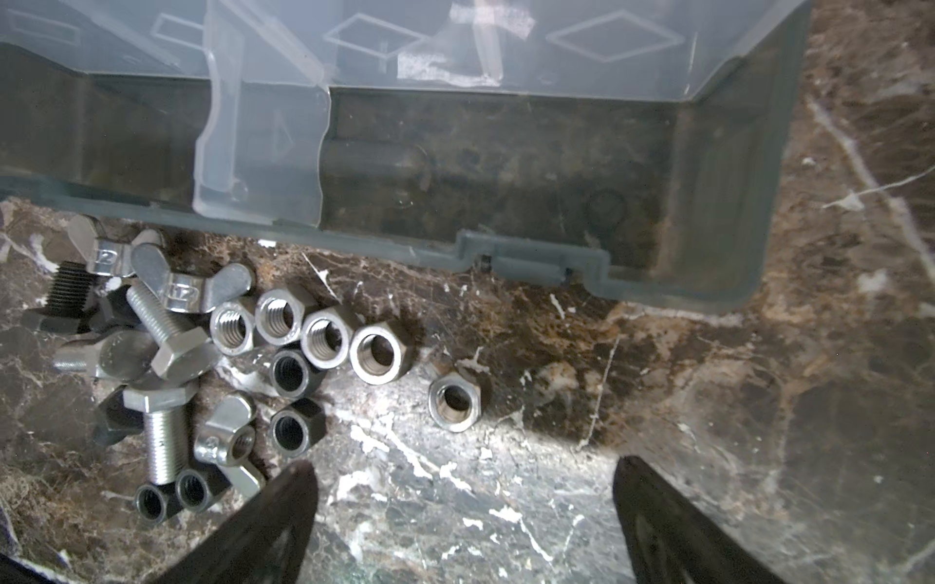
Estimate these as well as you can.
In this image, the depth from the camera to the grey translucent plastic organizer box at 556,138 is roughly 12.8cm.
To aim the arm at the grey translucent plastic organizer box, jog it 3.7cm to the right and 7.8cm up.
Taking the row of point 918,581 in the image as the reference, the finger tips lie above it.
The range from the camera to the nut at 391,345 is 14.8cm.
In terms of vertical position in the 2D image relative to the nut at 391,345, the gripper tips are further down.
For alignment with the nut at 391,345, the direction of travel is left.
